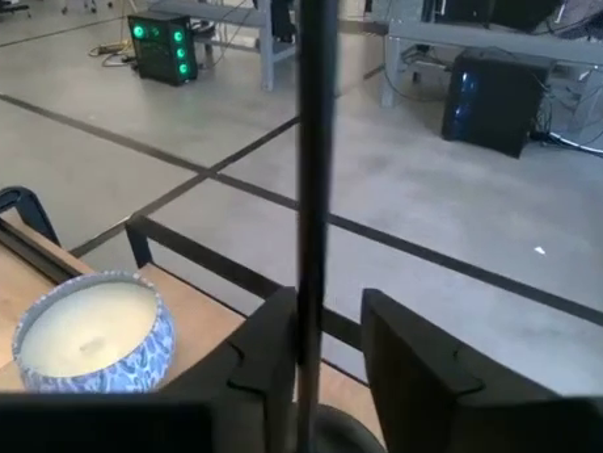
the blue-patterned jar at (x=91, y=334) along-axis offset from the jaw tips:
0.053 m.
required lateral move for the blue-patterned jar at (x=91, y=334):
Left.
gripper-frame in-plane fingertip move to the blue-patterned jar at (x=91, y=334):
0.094 m to the left and 0.045 m down.
